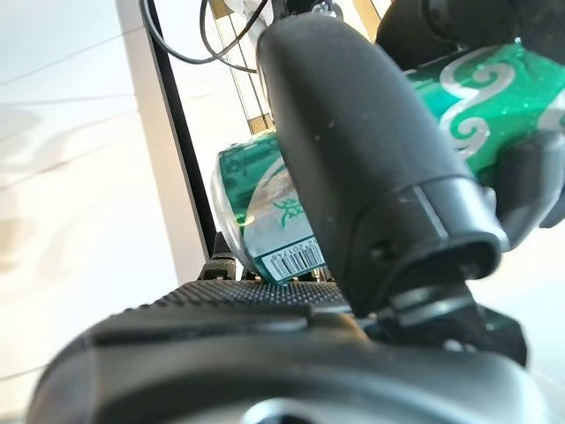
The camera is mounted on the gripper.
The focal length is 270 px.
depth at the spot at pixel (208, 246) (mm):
324
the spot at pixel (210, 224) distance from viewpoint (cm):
33
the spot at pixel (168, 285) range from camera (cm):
32
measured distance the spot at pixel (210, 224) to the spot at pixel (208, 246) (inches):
1
